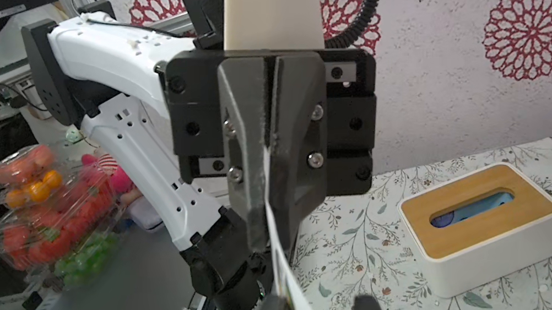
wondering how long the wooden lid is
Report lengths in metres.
It comes to about 0.171 m.
